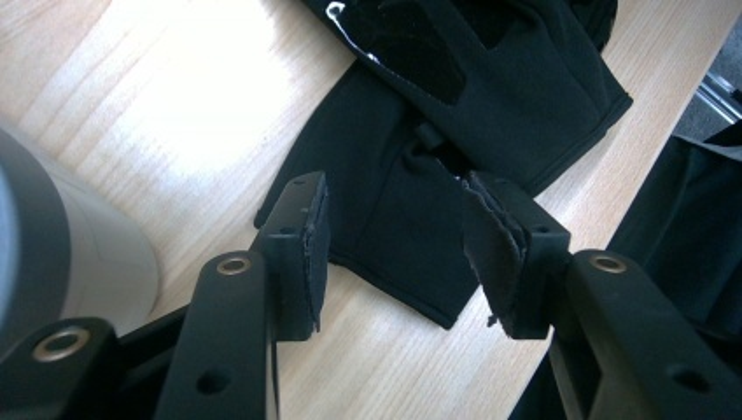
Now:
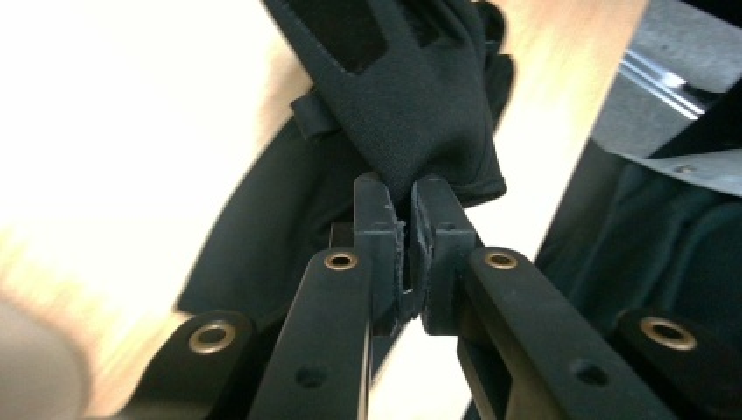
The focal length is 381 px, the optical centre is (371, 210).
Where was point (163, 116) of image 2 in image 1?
[251, 20]
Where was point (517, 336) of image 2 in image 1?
on the gripper
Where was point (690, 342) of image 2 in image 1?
on the gripper
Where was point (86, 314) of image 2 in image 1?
[161, 210]
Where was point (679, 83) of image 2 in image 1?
[730, 90]
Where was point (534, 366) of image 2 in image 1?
on the gripper
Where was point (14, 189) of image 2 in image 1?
[97, 75]
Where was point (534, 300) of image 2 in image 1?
on the gripper
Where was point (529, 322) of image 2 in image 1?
on the gripper
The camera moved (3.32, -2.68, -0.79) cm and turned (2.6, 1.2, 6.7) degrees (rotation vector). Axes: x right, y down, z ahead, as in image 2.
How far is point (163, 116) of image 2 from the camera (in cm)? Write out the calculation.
In image 1: (251, 20)
Lens distortion: small
Without the rotation = (251, 20) rotated by (-2.6, -1.2, -6.7) degrees = (225, 55)
Disparity in x = 225 - 163 = 62 px
Pixels from centre = 225 - 371 = -146 px
Depth = (focal length * move right - pixels from centre * move ahead) / disparity = (381 * 3.32 - (-146) * (-0.79)) / 62 = (1264.92 - 115.34) / 62 = 1149.58 / 62 = 18.5 cm
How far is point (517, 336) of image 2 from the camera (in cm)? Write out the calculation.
In image 1: it moves with the camera, so can't triangulate
Depth ~ 5.6 cm
